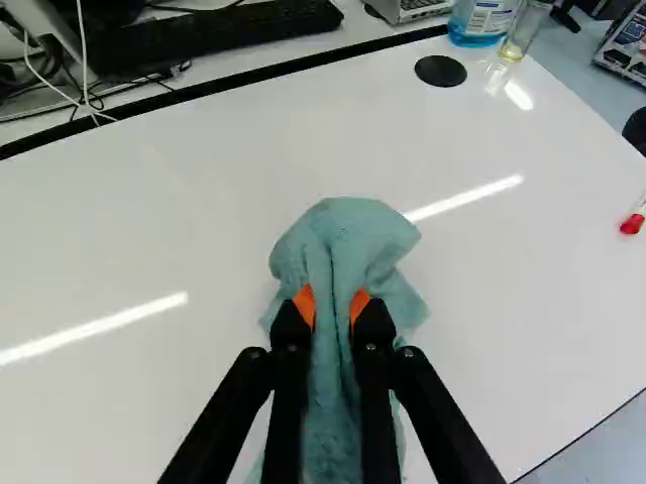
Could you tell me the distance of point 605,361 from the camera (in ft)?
0.784

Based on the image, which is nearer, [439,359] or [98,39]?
[439,359]

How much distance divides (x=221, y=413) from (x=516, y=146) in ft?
1.518

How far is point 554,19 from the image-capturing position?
1980 millimetres

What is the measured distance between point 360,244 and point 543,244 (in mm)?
281

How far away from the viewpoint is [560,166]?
1.104ft

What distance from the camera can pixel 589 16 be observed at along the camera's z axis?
2.028 m

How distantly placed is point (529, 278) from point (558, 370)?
96 mm

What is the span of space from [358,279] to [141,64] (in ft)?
1.775

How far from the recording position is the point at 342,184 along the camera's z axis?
32.5cm

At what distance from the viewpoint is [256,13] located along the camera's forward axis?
439mm

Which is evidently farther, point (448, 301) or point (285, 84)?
point (285, 84)

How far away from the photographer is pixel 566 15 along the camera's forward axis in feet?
6.298

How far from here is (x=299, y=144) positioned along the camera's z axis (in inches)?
13.88

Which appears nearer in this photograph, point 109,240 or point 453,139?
point 109,240

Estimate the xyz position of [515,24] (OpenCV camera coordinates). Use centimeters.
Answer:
(31.5, -39.1, 39.7)

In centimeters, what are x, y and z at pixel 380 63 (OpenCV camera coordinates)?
(8.6, -33.9, 42.9)
